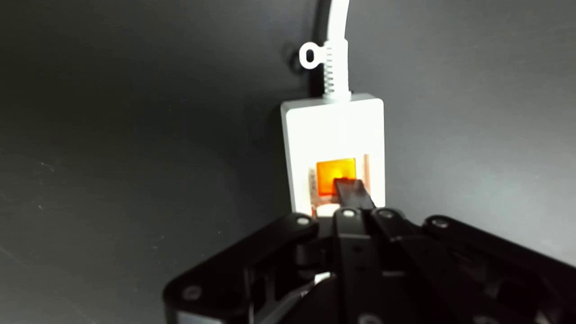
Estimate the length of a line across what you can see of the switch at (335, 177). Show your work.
Real size ≈ 2.0 cm
Opposite edges: (317, 180), (356, 175)
Apparent size = √((356 - 317)² + (180 - 175)²) = 39 px
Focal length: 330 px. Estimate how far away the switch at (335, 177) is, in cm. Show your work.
Distance = focal length · real size / apparent size = 330 · 2.0 / 39 = 16.9 cm
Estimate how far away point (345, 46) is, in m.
0.166
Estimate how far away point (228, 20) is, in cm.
17.7
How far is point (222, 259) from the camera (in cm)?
9.8
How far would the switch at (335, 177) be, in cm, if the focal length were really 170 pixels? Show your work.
Distance = focal length · real size / apparent size = 170 · 2.0 / 39 = 8.7 cm
